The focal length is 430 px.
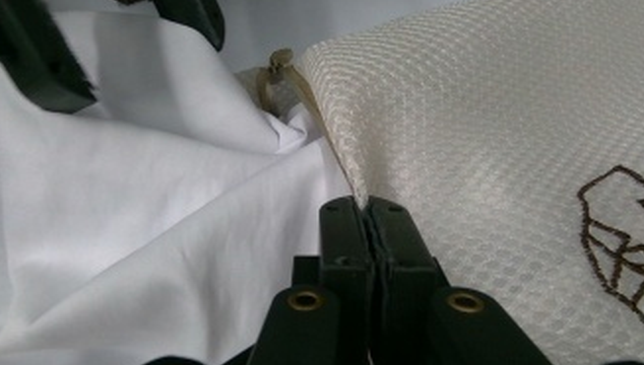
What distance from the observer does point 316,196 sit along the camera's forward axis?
18.1 centimetres

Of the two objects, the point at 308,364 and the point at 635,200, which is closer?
the point at 308,364

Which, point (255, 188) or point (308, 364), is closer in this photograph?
point (308, 364)

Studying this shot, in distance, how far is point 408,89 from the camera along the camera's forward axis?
186 millimetres

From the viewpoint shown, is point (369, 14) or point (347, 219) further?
point (369, 14)

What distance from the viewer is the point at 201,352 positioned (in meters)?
0.182

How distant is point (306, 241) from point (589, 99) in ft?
0.506

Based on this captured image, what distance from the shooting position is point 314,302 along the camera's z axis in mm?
72

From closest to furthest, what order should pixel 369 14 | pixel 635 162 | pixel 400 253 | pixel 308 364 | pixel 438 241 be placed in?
1. pixel 308 364
2. pixel 400 253
3. pixel 438 241
4. pixel 635 162
5. pixel 369 14

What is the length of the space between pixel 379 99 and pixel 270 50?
4.41 inches

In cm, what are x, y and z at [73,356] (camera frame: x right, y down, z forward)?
(-11.5, 8.0, 19.2)

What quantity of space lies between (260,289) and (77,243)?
91 millimetres

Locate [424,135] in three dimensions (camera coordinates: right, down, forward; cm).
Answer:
(4.4, -2.0, 18.5)

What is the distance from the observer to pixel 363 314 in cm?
7.8

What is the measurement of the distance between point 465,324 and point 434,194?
120mm

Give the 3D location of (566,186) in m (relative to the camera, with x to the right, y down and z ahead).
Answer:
(0.109, 0.002, 0.192)

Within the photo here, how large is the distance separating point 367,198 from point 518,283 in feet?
0.276

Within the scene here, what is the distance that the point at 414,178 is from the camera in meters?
0.180

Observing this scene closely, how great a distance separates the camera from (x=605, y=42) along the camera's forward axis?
0.719 feet

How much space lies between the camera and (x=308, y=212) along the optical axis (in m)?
0.182

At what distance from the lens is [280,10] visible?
10.92 inches

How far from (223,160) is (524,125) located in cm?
13.8

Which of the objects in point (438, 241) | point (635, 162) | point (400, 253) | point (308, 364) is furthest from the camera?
point (635, 162)
